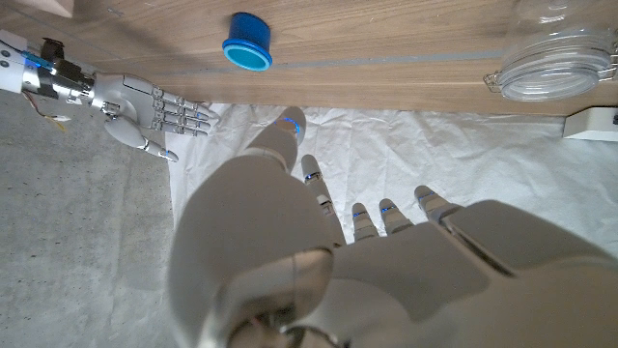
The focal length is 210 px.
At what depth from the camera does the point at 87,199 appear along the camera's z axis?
2.503 ft

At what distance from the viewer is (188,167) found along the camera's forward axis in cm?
99.3

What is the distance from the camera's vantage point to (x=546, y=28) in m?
0.221

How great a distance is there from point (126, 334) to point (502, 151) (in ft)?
4.971

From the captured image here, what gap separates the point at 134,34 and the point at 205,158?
1.754 feet

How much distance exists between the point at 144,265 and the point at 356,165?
1.031m

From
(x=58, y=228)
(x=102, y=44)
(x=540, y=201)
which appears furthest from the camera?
(x=58, y=228)

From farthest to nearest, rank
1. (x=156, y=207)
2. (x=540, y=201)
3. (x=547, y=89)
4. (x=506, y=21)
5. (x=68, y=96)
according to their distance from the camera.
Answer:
1. (x=156, y=207)
2. (x=540, y=201)
3. (x=68, y=96)
4. (x=506, y=21)
5. (x=547, y=89)

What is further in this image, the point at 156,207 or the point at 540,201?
the point at 156,207

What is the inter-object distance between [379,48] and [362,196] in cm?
38.4

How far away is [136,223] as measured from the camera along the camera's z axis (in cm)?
92.1

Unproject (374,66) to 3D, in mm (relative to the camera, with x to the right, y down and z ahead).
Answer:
(126, -213, 419)

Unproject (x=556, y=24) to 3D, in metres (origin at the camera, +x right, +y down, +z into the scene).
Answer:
(0.251, -0.149, 0.217)

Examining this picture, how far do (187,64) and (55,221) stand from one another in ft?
2.169

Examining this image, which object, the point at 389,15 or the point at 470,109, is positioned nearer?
the point at 389,15

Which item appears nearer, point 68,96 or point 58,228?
point 68,96

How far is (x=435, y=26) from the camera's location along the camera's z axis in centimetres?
29.5

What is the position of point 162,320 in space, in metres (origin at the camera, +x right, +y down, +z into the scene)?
(-0.754, 0.638, 1.096)

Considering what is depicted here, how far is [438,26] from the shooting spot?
294 mm

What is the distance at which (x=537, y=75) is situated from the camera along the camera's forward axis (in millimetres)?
221

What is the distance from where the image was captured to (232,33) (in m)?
0.333

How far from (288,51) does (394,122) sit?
1.195ft

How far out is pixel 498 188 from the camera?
1.707 ft
